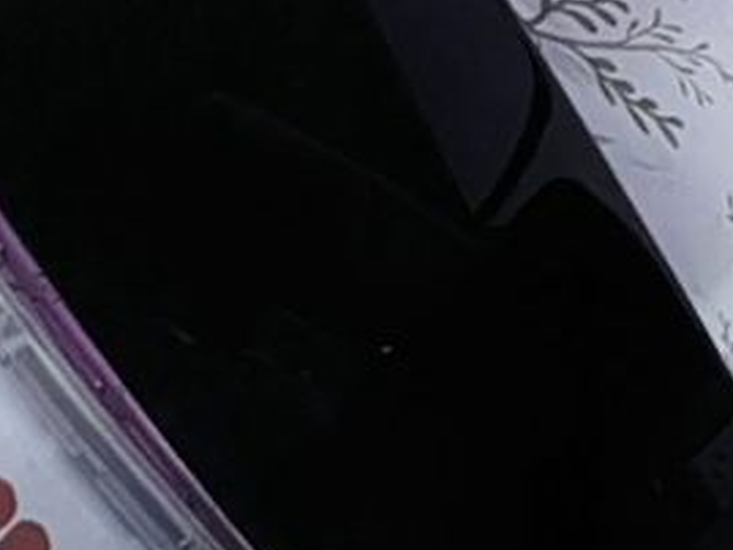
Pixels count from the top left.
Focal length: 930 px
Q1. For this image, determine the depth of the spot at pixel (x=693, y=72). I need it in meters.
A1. 0.184 m.

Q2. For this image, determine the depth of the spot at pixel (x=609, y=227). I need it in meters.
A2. 0.120 m.

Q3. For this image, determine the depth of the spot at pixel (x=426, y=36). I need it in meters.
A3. 0.112 m.

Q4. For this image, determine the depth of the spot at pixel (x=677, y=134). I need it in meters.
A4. 0.173 m.

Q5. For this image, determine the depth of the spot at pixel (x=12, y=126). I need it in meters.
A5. 0.084 m.

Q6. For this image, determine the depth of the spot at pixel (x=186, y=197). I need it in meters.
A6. 0.092 m.

